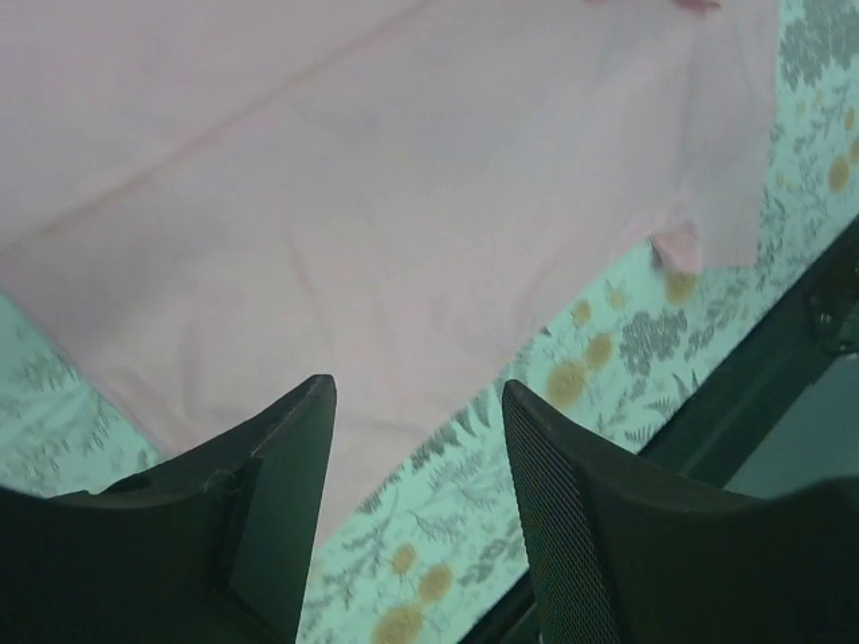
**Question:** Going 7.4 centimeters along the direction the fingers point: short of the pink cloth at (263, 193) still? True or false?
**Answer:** true

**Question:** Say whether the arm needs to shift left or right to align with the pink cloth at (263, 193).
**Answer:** left

